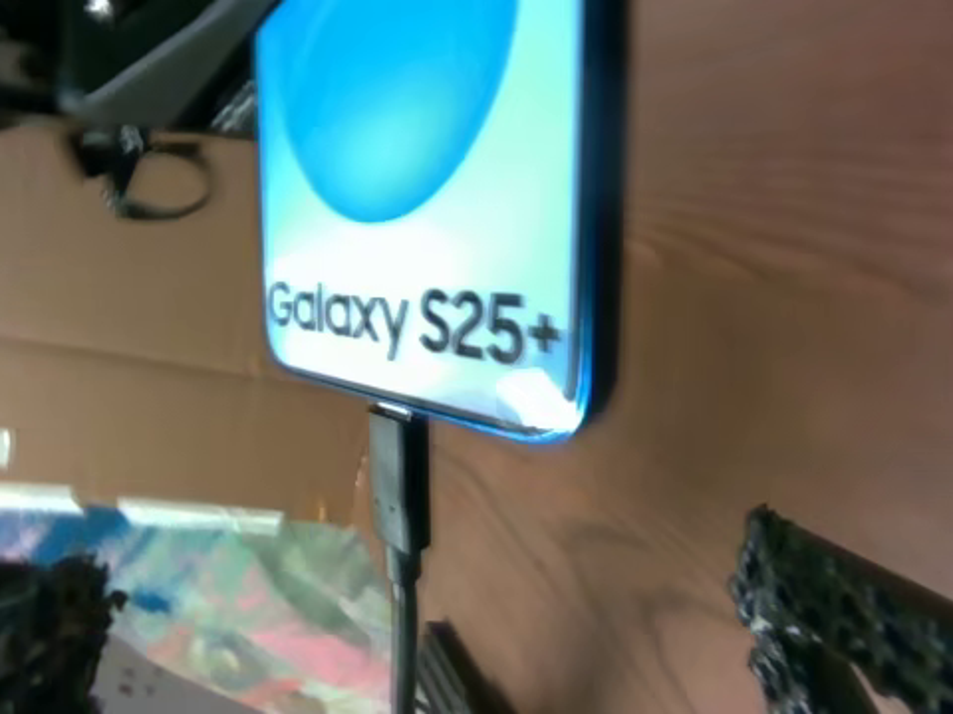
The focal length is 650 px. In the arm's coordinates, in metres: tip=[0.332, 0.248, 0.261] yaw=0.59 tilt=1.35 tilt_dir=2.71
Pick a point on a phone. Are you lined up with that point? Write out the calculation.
Phone: at (443, 118)
Where the gripper would land if it went straight down: right of the image
Error right in the image ≈ 0.043 m, after correcting for the viewing angle (in raw pixels, the point is left of the landing spot)
Error up in the image ≈ 0.050 m
Image right, in the arm's axes = (cos(yaw), sin(yaw)) = (cos(0.59), sin(0.59)) = (0.831, 0.556)
Image up, in the arm's axes = (-sin(yaw), cos(yaw)) = (-0.556, 0.831)
Move = error right × image right + error up × image up = 0.043 × (0.831, 0.556) + 0.050 × (-0.556, 0.831) = (0.008, 0.065) m
New position = tip + move = (0.332, 0.248) + (0.008, 0.065) = (0.340, 0.313) m
Distance to move = √(0.008² + 0.065²) = 0.065 m
Lined up (within 0.02 m)? 0.065 ≥ 0.02, so no
